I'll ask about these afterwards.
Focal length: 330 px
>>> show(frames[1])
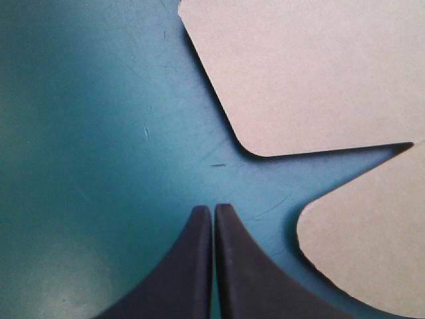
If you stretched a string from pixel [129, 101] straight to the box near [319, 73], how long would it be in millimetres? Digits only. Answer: 129
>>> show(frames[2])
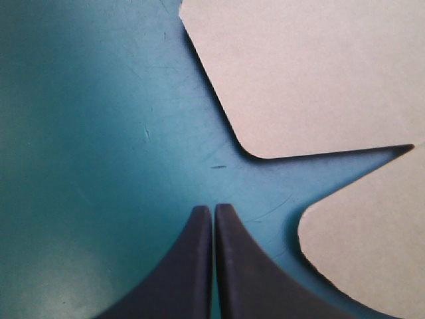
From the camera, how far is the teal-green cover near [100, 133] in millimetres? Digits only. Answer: 214
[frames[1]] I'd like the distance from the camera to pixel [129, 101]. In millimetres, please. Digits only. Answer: 218
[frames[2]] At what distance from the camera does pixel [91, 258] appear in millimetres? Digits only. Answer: 197
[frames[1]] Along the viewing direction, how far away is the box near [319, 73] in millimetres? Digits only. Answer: 223
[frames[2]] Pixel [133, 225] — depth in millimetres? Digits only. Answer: 201
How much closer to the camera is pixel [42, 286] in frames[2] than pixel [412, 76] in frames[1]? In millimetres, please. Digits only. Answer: 30
